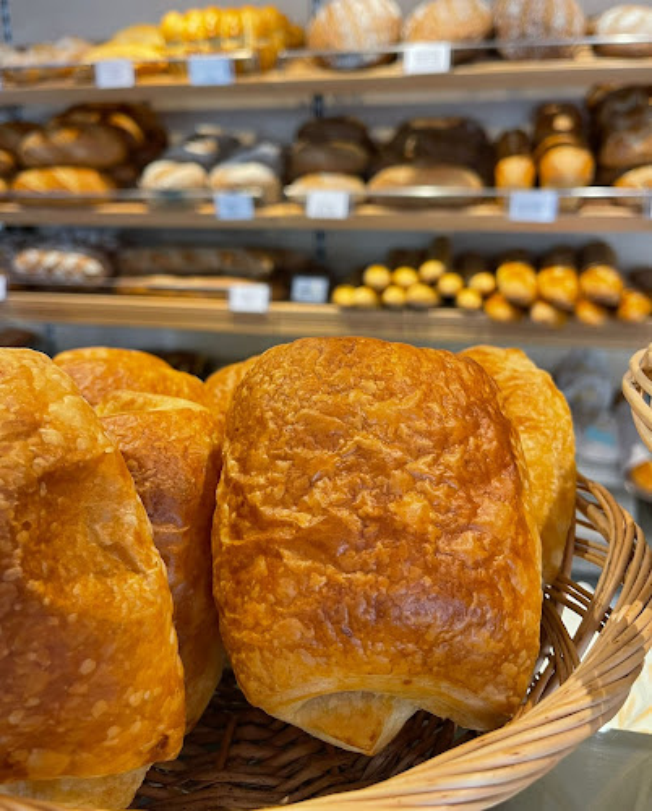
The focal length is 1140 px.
(1) Depth to the orange glazed pastry at pixel (373, 542), please.
Solution: about 0.344 meters
(2) Ignore everything else; how wide is the orange glazed pastry at pixel (373, 542)?
Solution: about 0.098 meters
